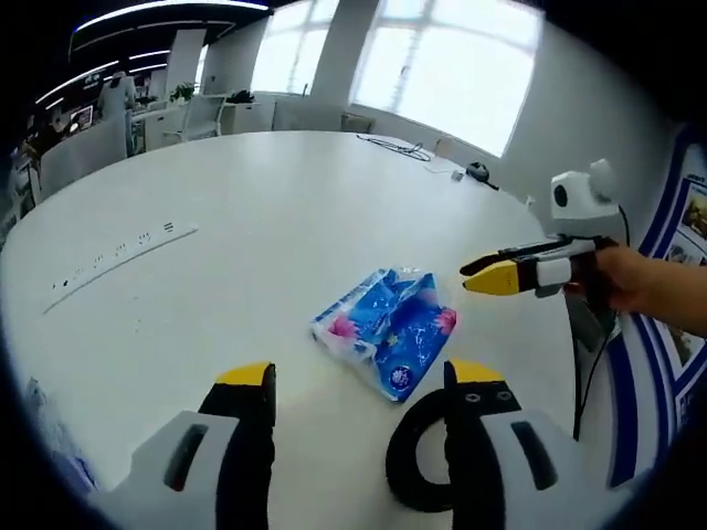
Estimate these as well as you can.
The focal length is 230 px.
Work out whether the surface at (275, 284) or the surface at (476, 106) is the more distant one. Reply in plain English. In this photo, of the surface at (275, 284) and the surface at (476, 106), the more distant one is the surface at (476, 106).
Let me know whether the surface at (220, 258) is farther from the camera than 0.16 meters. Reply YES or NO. YES
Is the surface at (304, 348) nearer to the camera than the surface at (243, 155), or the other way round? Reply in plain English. Looking at the surface at (243, 155) and the surface at (304, 348), what sits nearer the lens is the surface at (304, 348).
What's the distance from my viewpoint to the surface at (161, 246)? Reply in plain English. The photo places the surface at (161, 246) at a depth of 0.216 meters.
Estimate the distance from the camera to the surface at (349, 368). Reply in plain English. From the look of it, the surface at (349, 368) is 0.182 meters from the camera.
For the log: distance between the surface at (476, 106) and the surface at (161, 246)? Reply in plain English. Measured in 3D, the distance from the surface at (476, 106) to the surface at (161, 246) is 2.278 meters.
